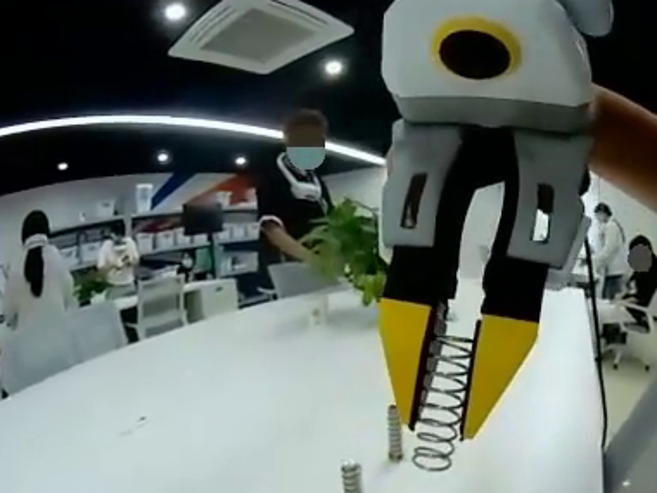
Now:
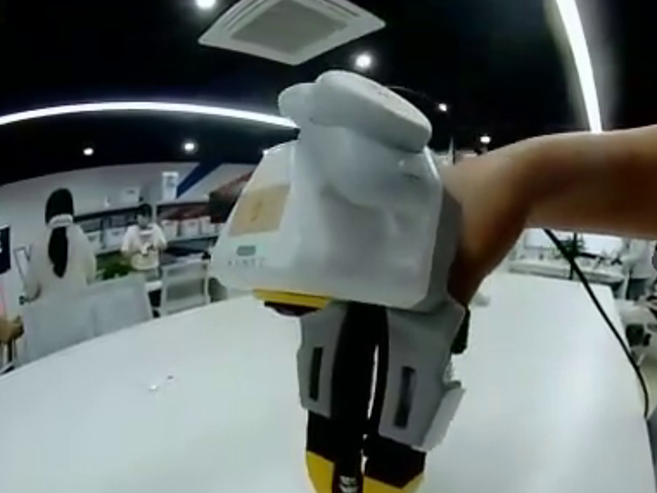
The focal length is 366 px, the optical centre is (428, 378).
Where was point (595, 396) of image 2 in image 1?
[551, 426]
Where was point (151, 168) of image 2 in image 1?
[126, 180]
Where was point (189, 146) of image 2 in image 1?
[162, 156]
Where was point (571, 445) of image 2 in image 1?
[519, 485]
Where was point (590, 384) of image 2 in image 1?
[547, 412]
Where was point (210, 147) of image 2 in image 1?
[182, 158]
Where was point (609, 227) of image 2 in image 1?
moved
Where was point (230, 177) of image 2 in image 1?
[206, 186]
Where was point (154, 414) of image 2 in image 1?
[128, 458]
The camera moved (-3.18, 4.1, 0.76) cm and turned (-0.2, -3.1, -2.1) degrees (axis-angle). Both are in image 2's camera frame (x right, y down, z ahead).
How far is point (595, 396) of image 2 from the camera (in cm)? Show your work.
In image 1: (551, 426)
Lens distortion: too large to triangulate
Estimated depth ~ 40.9 cm
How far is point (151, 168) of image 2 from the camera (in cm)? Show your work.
In image 1: (126, 180)
Lens distortion: too large to triangulate
Estimated depth ~ 303.3 cm
